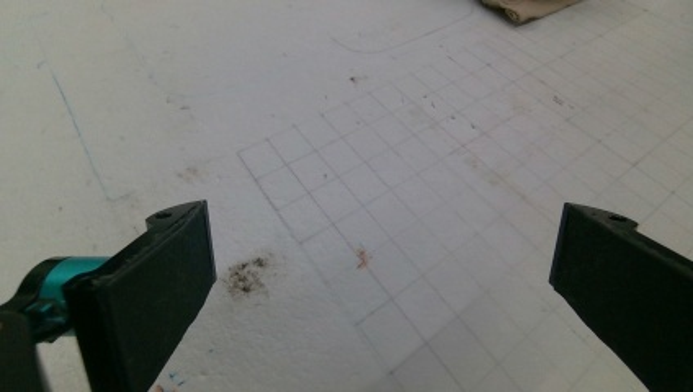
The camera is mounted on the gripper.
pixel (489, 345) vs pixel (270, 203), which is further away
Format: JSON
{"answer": "pixel (270, 203)"}

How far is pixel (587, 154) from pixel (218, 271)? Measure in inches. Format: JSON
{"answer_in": 9.0}

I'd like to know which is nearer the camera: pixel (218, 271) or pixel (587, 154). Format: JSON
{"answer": "pixel (218, 271)"}

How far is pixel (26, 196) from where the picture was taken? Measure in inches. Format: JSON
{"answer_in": 7.2}

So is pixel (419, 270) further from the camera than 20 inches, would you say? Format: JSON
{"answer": false}

